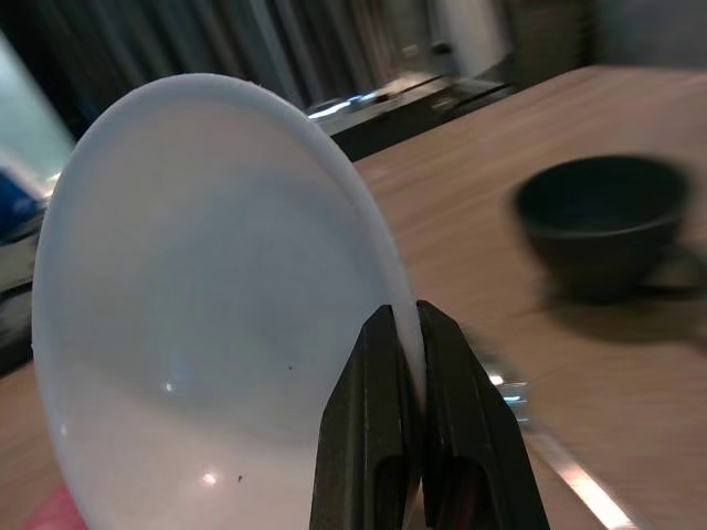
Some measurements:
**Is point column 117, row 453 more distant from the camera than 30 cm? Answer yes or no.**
no

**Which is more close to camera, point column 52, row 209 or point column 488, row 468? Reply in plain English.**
Of point column 488, row 468 and point column 52, row 209, the one nearer the lens is point column 488, row 468.

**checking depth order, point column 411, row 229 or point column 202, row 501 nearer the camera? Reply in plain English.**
From the camera's viewpoint, the closer of point column 411, row 229 and point column 202, row 501 is point column 202, row 501.

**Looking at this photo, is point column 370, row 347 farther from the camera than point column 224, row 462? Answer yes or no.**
no

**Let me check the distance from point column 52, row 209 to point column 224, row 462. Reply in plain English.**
Point column 52, row 209 and point column 224, row 462 sit about 9.8 cm from each other.

